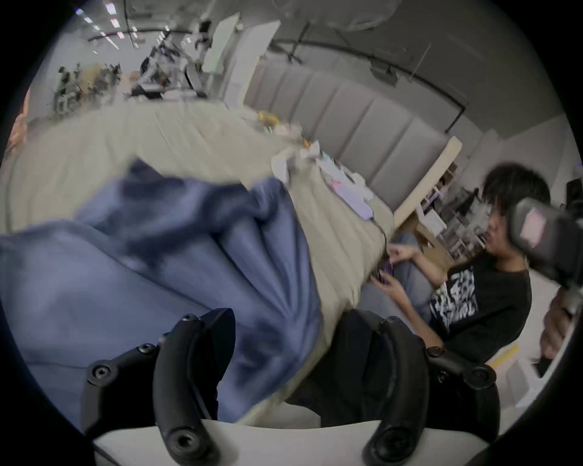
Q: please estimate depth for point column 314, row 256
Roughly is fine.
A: 25 centimetres
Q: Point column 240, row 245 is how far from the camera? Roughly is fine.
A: 16 centimetres
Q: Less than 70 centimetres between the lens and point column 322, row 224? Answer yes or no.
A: yes
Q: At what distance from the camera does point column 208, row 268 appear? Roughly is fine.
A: 14 centimetres
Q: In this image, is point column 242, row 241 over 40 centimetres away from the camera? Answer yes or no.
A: no
